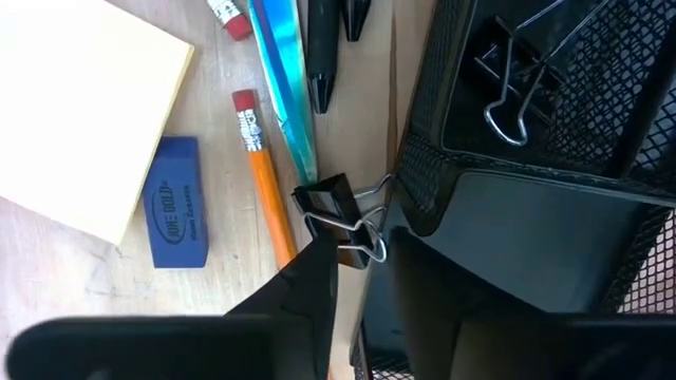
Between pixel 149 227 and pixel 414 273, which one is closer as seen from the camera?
pixel 414 273

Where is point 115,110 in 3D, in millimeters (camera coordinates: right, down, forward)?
(-72, -26, 110)

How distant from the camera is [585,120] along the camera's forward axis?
0.375 feet

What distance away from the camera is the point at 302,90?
0.107 meters

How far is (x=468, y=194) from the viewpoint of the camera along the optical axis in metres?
0.124

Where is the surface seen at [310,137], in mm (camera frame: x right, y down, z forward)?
(-9, -17, 112)

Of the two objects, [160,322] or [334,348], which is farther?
[334,348]

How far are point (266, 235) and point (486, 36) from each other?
10.3cm

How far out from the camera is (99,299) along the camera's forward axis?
14.6cm

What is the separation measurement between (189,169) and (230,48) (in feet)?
0.138

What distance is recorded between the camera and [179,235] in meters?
0.124

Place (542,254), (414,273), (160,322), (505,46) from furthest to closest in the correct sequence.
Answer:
(542,254) > (505,46) > (414,273) > (160,322)

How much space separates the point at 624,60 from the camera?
0.347 feet

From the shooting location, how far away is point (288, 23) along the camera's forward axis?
0.101m

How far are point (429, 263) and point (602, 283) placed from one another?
0.105 m

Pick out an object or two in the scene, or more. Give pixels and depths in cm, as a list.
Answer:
- binder clip [505,90]: 10.8 cm
- blue eraser [172,216]: 12.0 cm

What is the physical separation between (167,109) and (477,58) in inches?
3.98

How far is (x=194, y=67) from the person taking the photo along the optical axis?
11.2cm
